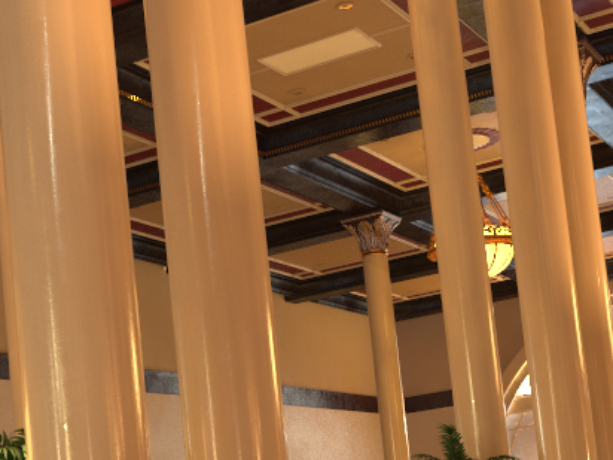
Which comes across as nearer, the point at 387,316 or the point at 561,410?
the point at 561,410

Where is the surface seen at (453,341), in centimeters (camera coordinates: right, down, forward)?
(105, 79, 905)

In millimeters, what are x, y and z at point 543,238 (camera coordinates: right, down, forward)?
(1462, 64, 7992)

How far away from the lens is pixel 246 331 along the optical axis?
434cm

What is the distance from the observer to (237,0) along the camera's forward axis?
15.5 ft

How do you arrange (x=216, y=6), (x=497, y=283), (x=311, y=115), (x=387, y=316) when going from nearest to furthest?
(x=216, y=6) → (x=311, y=115) → (x=387, y=316) → (x=497, y=283)

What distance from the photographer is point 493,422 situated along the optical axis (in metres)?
8.84

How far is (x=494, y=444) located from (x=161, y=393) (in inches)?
433

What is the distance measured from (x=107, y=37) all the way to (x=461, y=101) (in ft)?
18.9

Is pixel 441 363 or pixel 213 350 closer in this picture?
pixel 213 350

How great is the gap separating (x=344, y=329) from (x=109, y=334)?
2182 centimetres

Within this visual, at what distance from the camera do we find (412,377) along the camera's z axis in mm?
26775

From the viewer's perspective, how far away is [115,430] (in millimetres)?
3552

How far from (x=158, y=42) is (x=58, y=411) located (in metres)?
1.58

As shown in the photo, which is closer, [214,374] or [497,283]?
[214,374]

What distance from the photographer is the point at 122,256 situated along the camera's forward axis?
374 cm

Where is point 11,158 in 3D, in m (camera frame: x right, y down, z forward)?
(-0.84, -0.20, 3.77)

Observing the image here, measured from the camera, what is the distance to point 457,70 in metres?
9.48

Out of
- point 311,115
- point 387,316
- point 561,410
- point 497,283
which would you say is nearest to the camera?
point 561,410

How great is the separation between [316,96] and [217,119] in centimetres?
964

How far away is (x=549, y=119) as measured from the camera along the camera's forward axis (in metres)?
8.23

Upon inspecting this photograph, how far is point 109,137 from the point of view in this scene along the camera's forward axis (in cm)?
381

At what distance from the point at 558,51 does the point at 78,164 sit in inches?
233
